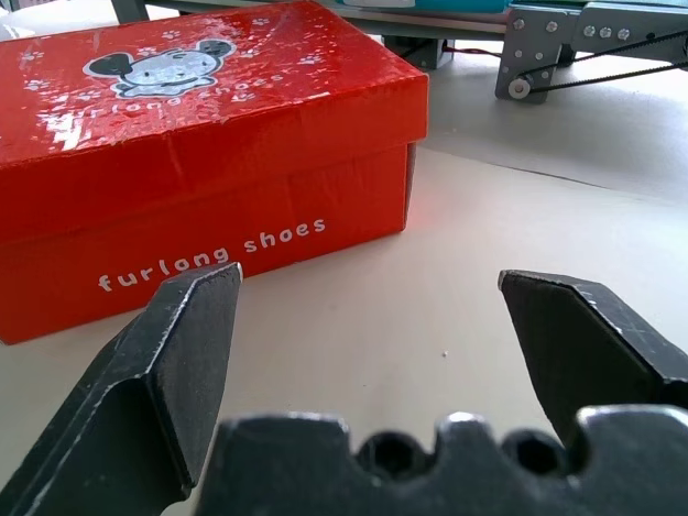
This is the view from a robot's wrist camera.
the spot at column 434, row 30 distance from lens (millimetres):
307
the spot at column 201, row 296 depth from viewpoint (millimetres):
78
farther target (the spot at column 558, row 202, the spot at column 294, row 308):
spot at column 558, row 202
the spot at column 154, row 150 z distance from camera (millimetres):
148
nearer item, the spot at column 274, row 75 vs the spot at column 30, row 46:
spot at column 274, row 75
real distance the spot at column 154, row 150 to the spot at column 294, row 308 (millimetres):
81
spatial distance the spot at column 201, row 296 to the spot at column 558, row 202 (millimetres):
207
